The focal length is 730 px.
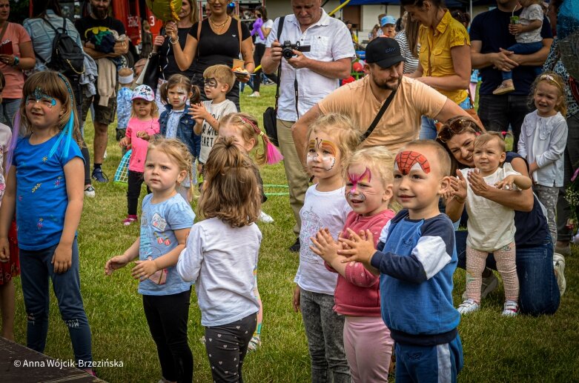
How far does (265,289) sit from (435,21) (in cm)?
236

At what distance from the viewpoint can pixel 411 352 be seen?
116 inches

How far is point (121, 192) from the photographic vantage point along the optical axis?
9188mm

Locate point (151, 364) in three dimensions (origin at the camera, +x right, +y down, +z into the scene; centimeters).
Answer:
(-81, 101, 429)

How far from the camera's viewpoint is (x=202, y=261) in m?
3.31

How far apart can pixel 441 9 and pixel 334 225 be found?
2649mm

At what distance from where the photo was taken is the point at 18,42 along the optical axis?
754cm

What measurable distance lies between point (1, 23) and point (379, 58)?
4706mm

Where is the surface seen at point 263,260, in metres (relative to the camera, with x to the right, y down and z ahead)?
(-0.23, 0.60, 6.39)

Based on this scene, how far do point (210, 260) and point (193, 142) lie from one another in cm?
383

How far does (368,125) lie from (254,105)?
44.5ft

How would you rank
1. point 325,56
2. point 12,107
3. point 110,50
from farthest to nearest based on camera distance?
1. point 110,50
2. point 12,107
3. point 325,56

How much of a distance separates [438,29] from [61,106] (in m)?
2.82

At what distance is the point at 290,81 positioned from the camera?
20.9 feet

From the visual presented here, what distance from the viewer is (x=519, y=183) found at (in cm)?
484

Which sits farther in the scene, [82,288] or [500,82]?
[500,82]

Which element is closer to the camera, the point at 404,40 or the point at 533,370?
the point at 533,370

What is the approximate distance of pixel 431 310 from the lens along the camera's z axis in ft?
9.52

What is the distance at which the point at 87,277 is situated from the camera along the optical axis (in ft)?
19.2

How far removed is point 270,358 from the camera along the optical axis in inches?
171

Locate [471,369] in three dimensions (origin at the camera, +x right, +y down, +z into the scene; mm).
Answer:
(1045, 1024, 4227)

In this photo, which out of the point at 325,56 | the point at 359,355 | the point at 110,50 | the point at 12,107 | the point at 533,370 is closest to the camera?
the point at 359,355

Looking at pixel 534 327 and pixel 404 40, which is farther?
pixel 404 40
